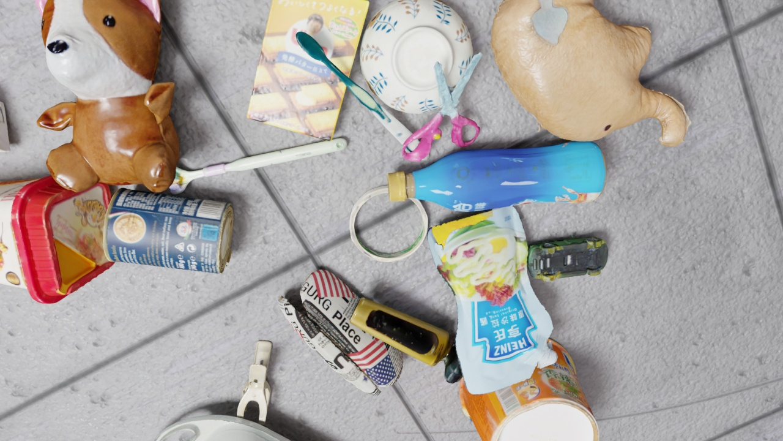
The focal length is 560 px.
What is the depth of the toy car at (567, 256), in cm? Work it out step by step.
Edges: (527, 263), (608, 253)
Real size parallel to the image plane: about 9.2 cm
Size in pixels = sqrt((608 - 527)^2 + (263 - 253)^2) = 82 px
Depth = focal length * real size / size in pixels = 560 * 9.2 / 82 = 62.8 cm
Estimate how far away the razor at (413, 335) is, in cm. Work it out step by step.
Edges: (354, 308), (462, 374)
Real size parallel to the image plane: about 14.2 cm
Size in pixels = sqrt((462 - 354)^2 + (374 - 308)^2) = 127 px
Depth = focal length * real size / size in pixels = 560 * 14.2 / 127 = 62.6 cm
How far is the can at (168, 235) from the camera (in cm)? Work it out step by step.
Edges: (105, 223), (231, 238)
Real size parallel to the image plane: about 13.0 cm
Size in pixels = sqrt((231 - 105)^2 + (238 - 223)^2) = 127 px
Depth = focal length * real size / size in pixels = 560 * 13.0 / 127 = 57.3 cm
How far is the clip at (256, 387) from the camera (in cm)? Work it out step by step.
Edges: (258, 340), (243, 418)
Real size parallel to the image plane: about 9.3 cm
Size in pixels = sqrt((258 - 243)^2 + (418 - 340)^2) = 79 px
Depth = focal length * real size / size in pixels = 560 * 9.3 / 79 = 65.9 cm
